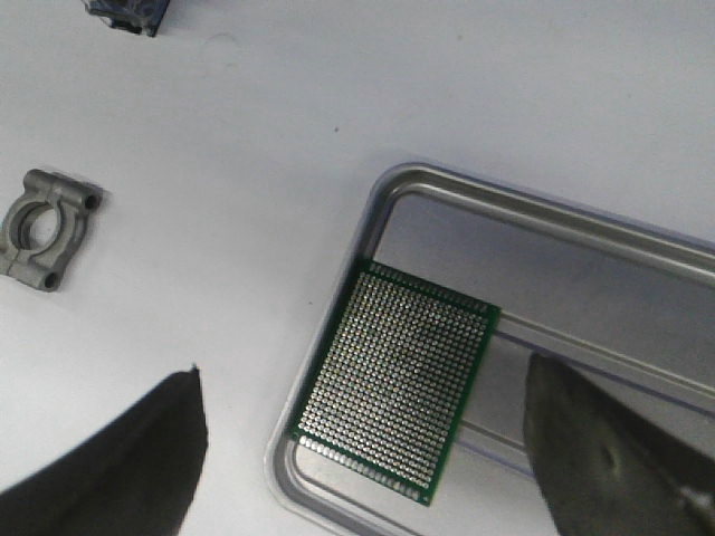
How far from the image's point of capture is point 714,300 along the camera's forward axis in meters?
0.206

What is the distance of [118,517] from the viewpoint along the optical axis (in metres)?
0.079

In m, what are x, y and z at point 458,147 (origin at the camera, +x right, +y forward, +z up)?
(0.046, 0.242, 0.047)

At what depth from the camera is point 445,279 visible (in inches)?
8.95

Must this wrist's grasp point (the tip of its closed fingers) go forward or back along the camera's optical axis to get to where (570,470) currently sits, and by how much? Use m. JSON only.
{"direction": "back", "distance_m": 0.021}

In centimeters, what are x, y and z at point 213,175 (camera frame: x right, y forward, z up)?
(-6.7, 26.3, 3.8)

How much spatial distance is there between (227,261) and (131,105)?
101 millimetres

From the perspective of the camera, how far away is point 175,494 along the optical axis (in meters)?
0.099

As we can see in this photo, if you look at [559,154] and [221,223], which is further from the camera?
[221,223]

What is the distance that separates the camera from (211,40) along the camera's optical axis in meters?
0.281

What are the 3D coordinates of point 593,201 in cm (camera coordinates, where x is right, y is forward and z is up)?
(9.7, 22.5, 2.2)

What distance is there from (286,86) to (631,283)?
0.575ft

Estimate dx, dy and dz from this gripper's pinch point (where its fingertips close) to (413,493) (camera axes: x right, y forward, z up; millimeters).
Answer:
(20, 94, -58)

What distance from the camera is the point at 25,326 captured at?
0.265 m

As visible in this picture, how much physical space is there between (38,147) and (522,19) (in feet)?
0.811

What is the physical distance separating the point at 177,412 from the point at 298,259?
0.485 feet

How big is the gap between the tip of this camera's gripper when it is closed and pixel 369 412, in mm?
109

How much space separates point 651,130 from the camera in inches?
8.93

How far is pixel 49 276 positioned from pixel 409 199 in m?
0.171

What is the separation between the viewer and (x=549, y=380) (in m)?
0.102

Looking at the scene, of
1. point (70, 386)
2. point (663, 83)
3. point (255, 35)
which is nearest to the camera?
point (663, 83)

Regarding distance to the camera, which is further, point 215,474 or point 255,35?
point 255,35

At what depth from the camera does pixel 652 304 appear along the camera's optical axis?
0.210 metres

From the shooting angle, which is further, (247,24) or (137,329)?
(247,24)

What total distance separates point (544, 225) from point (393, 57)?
0.105 m

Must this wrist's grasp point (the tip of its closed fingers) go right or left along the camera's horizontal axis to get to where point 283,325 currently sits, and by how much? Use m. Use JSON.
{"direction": "left", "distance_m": 0.034}

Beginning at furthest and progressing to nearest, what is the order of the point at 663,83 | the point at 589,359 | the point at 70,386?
the point at 70,386, the point at 663,83, the point at 589,359
